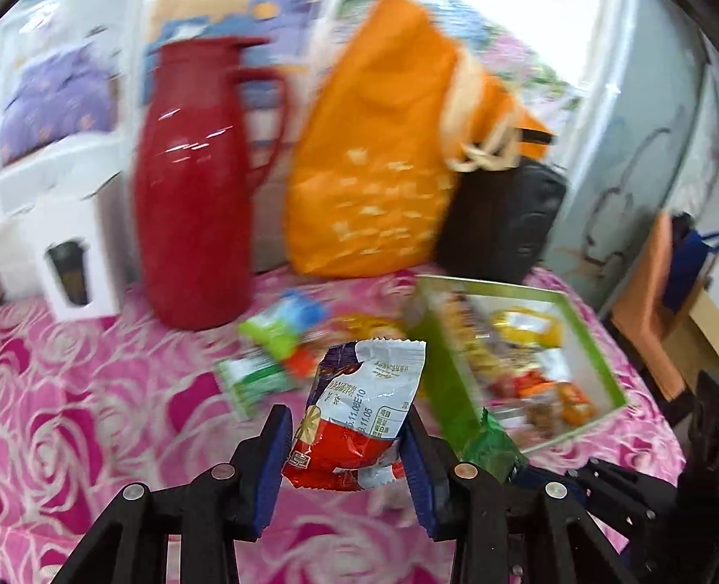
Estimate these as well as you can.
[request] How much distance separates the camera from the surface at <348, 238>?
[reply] 13.6 inches
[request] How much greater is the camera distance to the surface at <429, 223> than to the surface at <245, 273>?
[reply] 4.1 inches
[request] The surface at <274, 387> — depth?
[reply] 9.8 inches
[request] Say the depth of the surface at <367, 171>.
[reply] 12.6 inches
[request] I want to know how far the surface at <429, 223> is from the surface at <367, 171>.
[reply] 5.6 inches
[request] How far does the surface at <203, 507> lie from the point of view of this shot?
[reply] 2.2 inches
